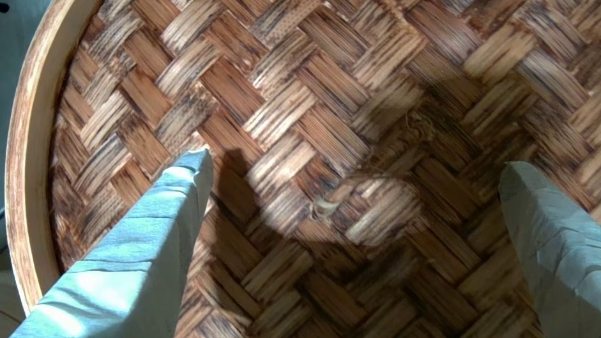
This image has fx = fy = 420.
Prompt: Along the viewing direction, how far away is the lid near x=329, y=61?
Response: 15.8 centimetres

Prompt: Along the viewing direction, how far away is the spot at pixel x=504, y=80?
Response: 14.7 centimetres

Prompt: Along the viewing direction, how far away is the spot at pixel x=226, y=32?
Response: 16.7 centimetres

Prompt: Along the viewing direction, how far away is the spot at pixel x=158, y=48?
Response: 17.2 centimetres

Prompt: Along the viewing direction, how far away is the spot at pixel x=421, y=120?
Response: 14.9 centimetres

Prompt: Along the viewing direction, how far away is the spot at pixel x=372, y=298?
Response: 14.5 centimetres

